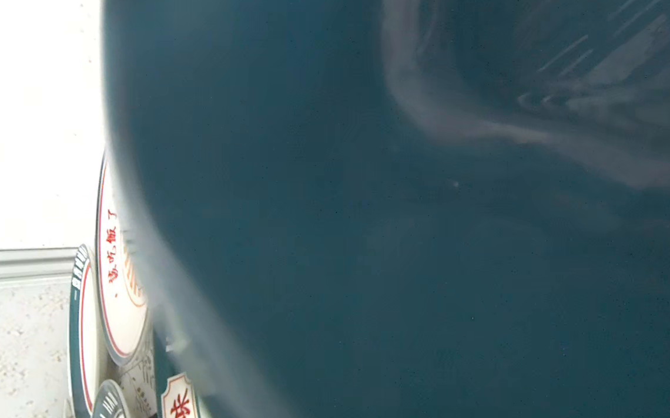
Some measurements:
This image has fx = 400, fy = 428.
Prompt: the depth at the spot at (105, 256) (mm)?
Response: That's 354 millimetres.

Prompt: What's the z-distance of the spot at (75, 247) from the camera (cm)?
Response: Looks like 59.1 centimetres.

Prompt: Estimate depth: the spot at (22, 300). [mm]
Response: It's roughly 559 millimetres from the lens.

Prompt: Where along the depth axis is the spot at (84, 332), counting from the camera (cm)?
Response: Approximately 45.8 centimetres.

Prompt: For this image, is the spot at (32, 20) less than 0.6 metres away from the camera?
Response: Yes

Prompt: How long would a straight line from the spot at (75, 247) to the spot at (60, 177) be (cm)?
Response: About 19.8 centimetres, straight-line.

